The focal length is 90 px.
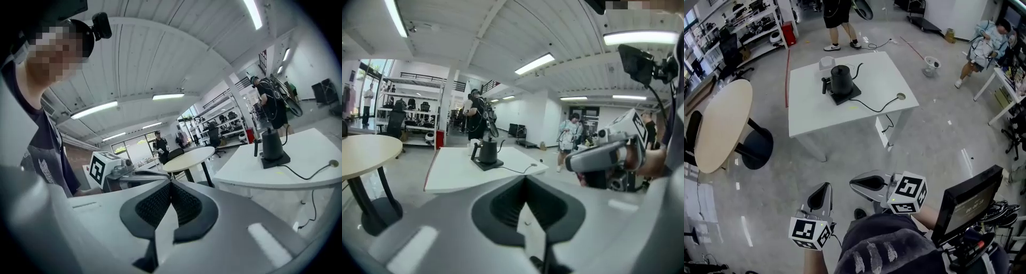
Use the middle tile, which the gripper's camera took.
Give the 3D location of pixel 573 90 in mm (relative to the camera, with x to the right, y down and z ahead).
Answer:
(2659, -2020, 3339)

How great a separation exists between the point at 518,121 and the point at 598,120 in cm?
447.7

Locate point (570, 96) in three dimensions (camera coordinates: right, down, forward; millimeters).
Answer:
(2372, -1639, 3247)

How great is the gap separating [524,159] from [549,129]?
386.0 cm

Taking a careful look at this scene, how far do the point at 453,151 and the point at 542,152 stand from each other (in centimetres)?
343.5

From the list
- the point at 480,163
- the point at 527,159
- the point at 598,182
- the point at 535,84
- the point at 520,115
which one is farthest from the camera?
the point at 520,115

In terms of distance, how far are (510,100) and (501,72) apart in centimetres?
257.1

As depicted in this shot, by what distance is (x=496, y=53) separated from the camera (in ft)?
6.632

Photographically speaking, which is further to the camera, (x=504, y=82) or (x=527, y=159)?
(x=504, y=82)

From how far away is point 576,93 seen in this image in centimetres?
327.7

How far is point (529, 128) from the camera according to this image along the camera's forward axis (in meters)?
4.659

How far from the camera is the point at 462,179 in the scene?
1.470 ft

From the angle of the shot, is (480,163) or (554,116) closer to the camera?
(480,163)

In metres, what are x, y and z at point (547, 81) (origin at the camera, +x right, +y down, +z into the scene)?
(1.319, -2.160, 3.128)

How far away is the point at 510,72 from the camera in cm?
299.8

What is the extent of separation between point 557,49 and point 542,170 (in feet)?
8.015

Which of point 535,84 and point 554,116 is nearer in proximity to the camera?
point 535,84

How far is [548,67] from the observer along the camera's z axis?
7.211 feet

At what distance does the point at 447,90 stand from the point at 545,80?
3.479 m

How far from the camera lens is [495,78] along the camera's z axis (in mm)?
3271

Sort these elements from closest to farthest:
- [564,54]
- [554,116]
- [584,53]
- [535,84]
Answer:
[584,53], [564,54], [535,84], [554,116]

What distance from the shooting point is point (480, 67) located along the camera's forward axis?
2.823m

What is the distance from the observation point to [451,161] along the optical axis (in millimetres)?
614
